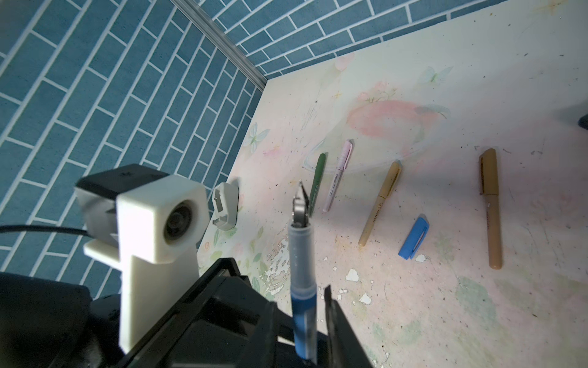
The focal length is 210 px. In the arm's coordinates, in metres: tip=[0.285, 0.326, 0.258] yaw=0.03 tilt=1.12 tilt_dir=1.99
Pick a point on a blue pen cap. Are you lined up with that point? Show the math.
Blue pen cap: at (419, 229)
Spot straight below the gripper: (415, 314)
Gap right in the image ≈ 0.033 m
Gap up in the image ≈ 0.097 m
Image right, in the arm's axes = (cos(yaw), sin(yaw)) = (cos(0.03), sin(0.03)) = (1.000, 0.030)
Image up, in the arm's axes = (-sin(yaw), cos(yaw)) = (-0.030, 1.000)
Move = gap right * image right + gap up * image up = 0.033 * (1.000, 0.030) + 0.097 * (-0.030, 1.000) = (0.030, 0.098) m
Target = tip + move = (0.285, 0.326) + (0.030, 0.098) = (0.315, 0.424) m
Length of the move = sqrt(0.030^2 + 0.098^2) = 0.102 m
Lined up (within 0.02 m)? 0.102 >= 0.02, so no
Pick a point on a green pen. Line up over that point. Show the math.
Green pen: at (319, 170)
Spot straight below the gripper: (415, 314)
Gap right in the image ≈ -0.116 m
Gap up in the image ≈ 0.249 m
Image right, in the arm's axes = (cos(yaw), sin(yaw)) = (cos(0.03), sin(0.03)) = (1.000, 0.030)
Image up, in the arm's axes = (-sin(yaw), cos(yaw)) = (-0.030, 1.000)
Move = gap right * image right + gap up * image up = -0.116 * (1.000, 0.030) + 0.249 * (-0.030, 1.000) = (-0.123, 0.246) m
Target = tip + move = (0.285, 0.326) + (-0.123, 0.246) = (0.162, 0.572) m
Length of the move = sqrt((-0.123)^2 + 0.246^2) = 0.275 m
Already lined up (within 0.02 m)? 0.275 >= 0.02, so no
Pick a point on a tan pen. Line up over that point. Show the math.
Tan pen: at (395, 170)
Spot straight below the gripper: (415, 314)
Gap right in the image ≈ 0.023 m (measured parallel to the ground, though from here the point appears left of the landing spot)
Gap up in the image ≈ 0.189 m
Image right, in the arm's axes = (cos(yaw), sin(yaw)) = (cos(0.03), sin(0.03)) = (1.000, 0.030)
Image up, in the arm's axes = (-sin(yaw), cos(yaw)) = (-0.030, 1.000)
Move = gap right * image right + gap up * image up = 0.023 * (1.000, 0.030) + 0.189 * (-0.030, 1.000) = (0.017, 0.190) m
Target = tip + move = (0.285, 0.326) + (0.017, 0.190) = (0.302, 0.516) m
Length of the move = sqrt(0.017^2 + 0.190^2) = 0.191 m
Already lined up (within 0.02 m)? 0.191 >= 0.02, so no
